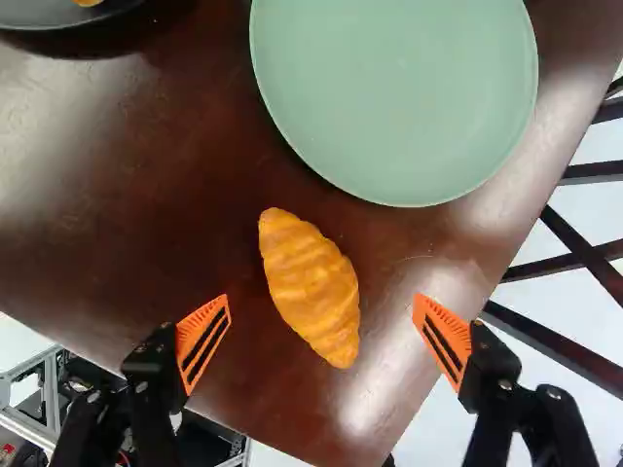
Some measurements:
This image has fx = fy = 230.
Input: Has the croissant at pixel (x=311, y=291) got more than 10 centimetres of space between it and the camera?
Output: Yes
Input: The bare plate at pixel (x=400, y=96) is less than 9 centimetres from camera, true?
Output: No
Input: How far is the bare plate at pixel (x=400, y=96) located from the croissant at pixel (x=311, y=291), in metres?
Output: 0.183
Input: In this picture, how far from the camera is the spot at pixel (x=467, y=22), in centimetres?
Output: 20.1
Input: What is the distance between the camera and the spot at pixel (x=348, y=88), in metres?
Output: 0.195
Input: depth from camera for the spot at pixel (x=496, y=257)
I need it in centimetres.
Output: 23.2
